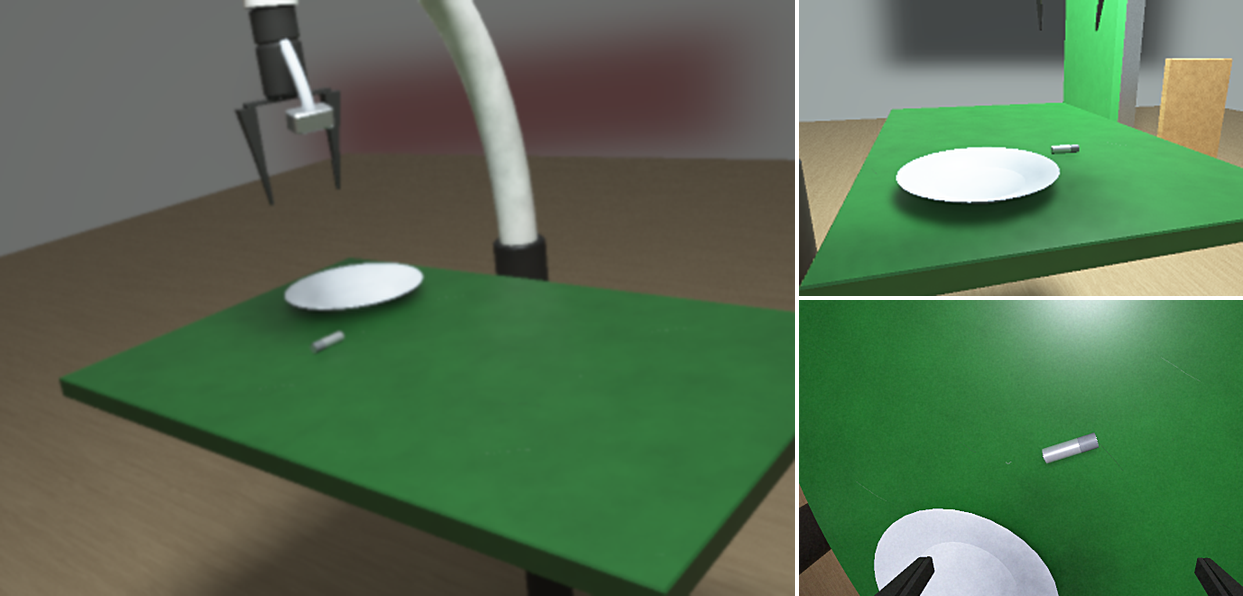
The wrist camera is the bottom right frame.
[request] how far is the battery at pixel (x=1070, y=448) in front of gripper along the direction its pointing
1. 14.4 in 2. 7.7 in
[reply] 2
